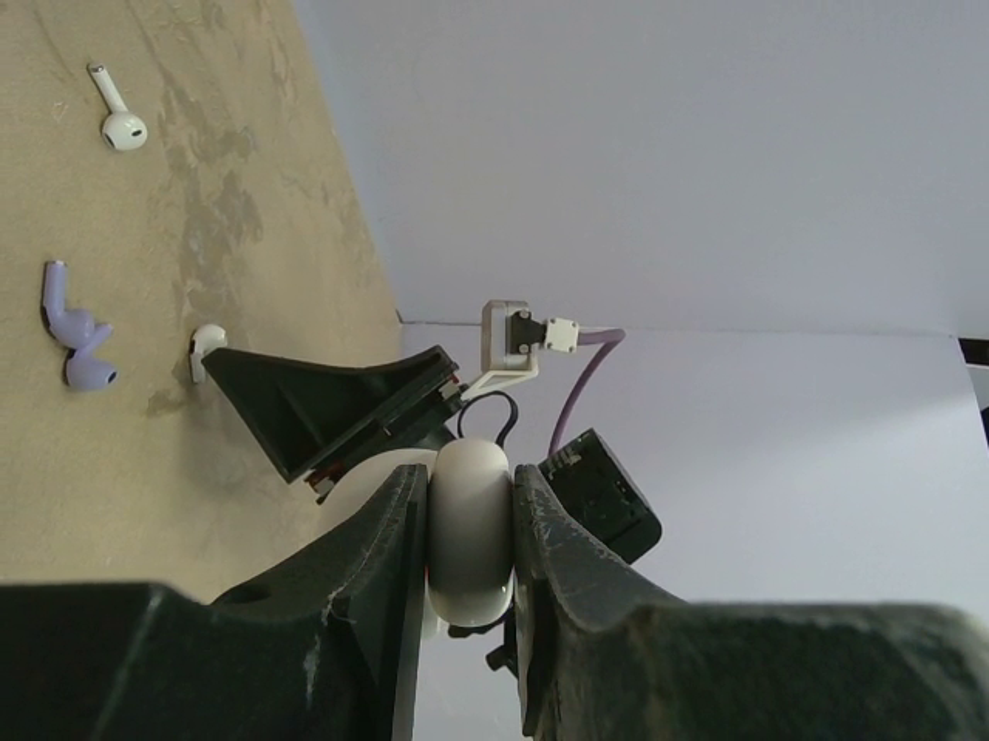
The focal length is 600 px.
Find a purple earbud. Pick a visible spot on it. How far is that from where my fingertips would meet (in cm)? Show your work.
Where the fingertips would meet: pixel (469, 476), depth: about 14.8 cm
Purple earbud: pixel (73, 328), depth: about 22.3 cm
Forward = object depth - fingertip depth = 22.3 - 14.8 = 7.5 cm
Right of the fingertips: about -15.3 cm
Down from the fingertips: about -4.3 cm
Straight-line distance = sqrt(forward^2 + right^2 + down^2) = sqrt(7.5^2 + (-15.3)^2 + (-4.3)^2) = 17.6 cm
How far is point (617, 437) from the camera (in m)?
0.92
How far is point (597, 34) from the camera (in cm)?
50.5
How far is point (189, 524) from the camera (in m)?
0.33
